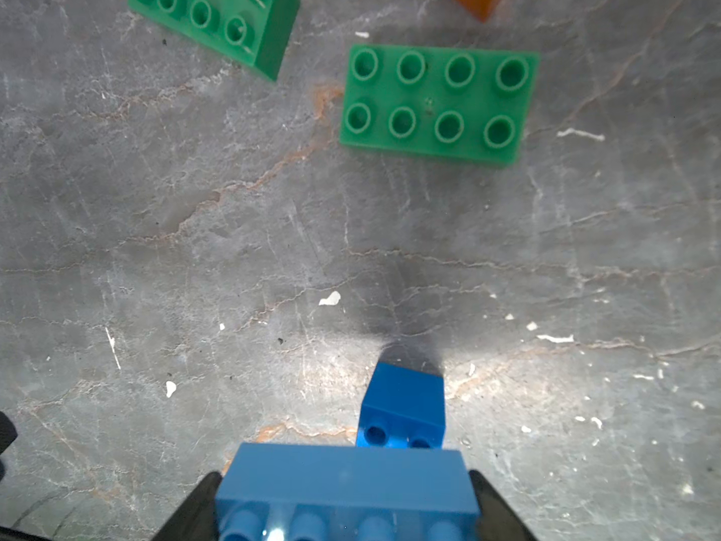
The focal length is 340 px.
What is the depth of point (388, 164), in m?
0.144
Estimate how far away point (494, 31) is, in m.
0.125
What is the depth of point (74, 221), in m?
0.196
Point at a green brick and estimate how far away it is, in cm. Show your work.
Pixel: (456, 92)
Edges: (346, 87), (528, 110)
Size in pixels = sqrt((528 - 346)^2 + (110 - 87)^2) = 183 px
Physical size ≈ 6.3 cm
Distance = focal length * physical size / size in pixels = 340 * 6.3 / 183 = 11.7 cm
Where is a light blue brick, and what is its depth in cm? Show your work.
Pixel: (339, 520)
Edges: (217, 520), (477, 520)
Size in pixels = 477 - 217 = 260 px
Physical size ≈ 6.0 cm
Distance = focal length * physical size / size in pixels = 340 * 6.0 / 260 = 7.8 cm
